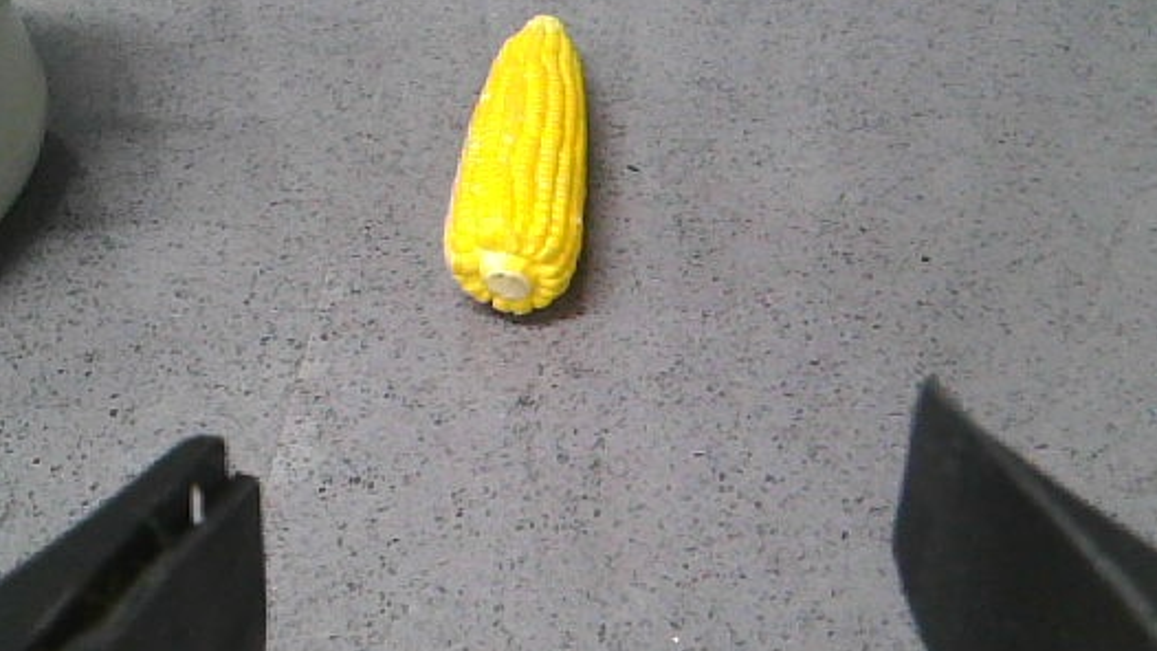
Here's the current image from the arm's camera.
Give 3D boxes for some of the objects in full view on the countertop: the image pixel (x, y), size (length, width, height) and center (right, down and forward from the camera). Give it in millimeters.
yellow corn cob: [513, 227]; [163, 48, 47]; [-19, -71, 445] mm

